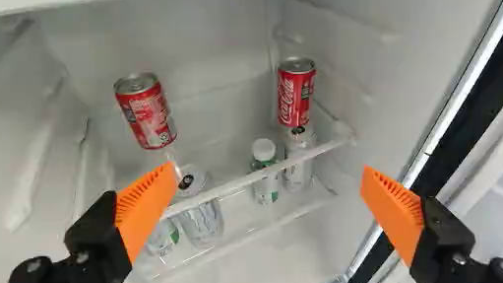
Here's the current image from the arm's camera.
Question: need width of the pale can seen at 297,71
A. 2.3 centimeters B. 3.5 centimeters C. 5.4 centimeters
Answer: C

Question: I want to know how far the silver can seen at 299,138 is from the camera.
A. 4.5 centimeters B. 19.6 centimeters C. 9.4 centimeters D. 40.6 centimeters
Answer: D

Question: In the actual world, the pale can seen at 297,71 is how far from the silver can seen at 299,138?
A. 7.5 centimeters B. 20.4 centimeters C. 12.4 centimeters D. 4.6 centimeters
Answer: C

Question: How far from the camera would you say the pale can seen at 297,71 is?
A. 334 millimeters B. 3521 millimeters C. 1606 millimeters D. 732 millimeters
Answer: A

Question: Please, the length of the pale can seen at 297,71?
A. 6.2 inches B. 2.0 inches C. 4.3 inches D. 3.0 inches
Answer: C

